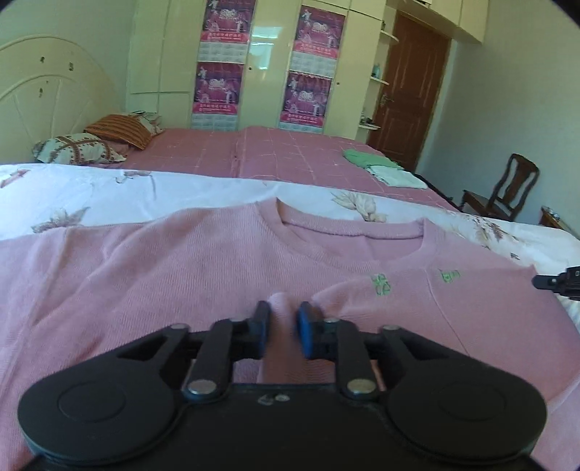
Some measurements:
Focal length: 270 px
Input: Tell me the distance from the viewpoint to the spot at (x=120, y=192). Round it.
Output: 0.23 metres
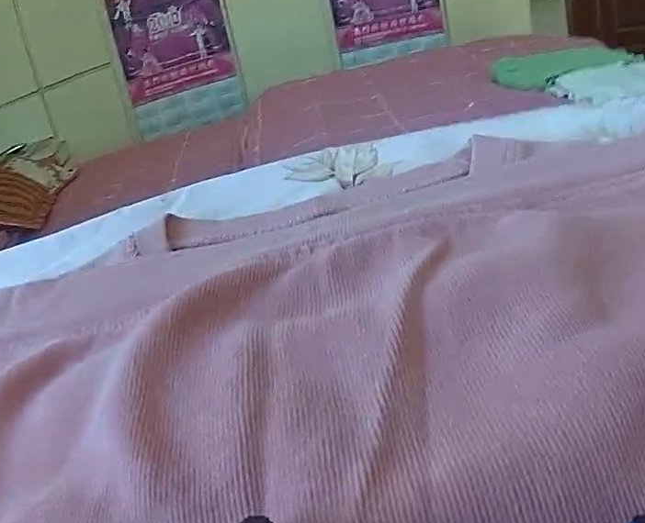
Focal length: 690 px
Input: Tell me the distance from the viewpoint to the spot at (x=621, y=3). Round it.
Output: 2.80 metres
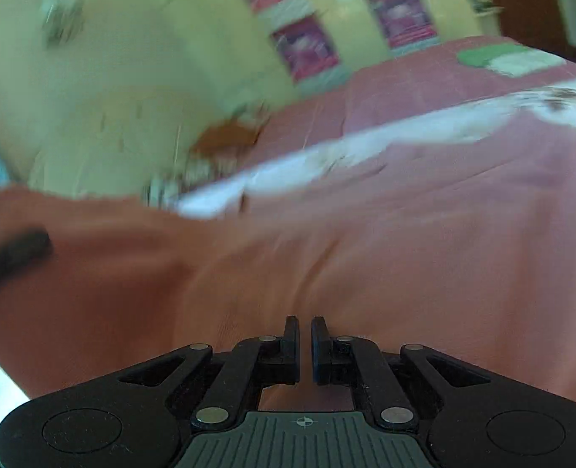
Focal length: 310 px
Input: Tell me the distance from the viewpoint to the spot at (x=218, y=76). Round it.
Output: 2.20 metres
